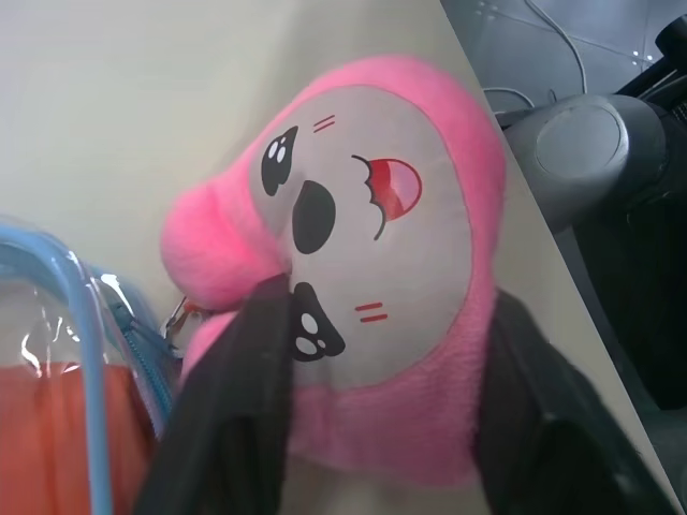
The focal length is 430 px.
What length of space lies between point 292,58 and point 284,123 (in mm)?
84

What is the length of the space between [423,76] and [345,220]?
0.034m

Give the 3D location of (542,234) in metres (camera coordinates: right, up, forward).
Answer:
(0.073, 0.009, 0.154)

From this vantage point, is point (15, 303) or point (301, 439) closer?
point (301, 439)

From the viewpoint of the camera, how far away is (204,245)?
0.358 feet

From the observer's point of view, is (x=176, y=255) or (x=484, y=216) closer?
(x=484, y=216)

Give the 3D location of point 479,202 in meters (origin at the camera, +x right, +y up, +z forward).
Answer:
(0.024, 0.010, 0.075)

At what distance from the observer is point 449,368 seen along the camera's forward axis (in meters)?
0.070

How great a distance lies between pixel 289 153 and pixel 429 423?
0.206 feet

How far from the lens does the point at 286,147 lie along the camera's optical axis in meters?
0.097

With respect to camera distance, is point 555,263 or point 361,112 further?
point 555,263

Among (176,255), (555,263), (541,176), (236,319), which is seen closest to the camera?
(236,319)

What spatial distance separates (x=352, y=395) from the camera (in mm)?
77

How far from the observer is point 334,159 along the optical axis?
87 mm

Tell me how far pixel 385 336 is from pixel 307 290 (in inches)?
0.77

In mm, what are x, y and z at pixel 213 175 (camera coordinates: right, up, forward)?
(-41, 27, 134)

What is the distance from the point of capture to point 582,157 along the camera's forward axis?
0.281 metres

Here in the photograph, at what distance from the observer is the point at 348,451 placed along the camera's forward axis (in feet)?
0.251

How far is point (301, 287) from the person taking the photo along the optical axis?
87 millimetres

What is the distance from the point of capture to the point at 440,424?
73mm

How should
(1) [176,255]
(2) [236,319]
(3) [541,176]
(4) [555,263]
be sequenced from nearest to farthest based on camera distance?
1. (2) [236,319]
2. (1) [176,255]
3. (4) [555,263]
4. (3) [541,176]

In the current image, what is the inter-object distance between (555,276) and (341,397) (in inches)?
4.12

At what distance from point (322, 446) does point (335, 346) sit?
1.9 centimetres
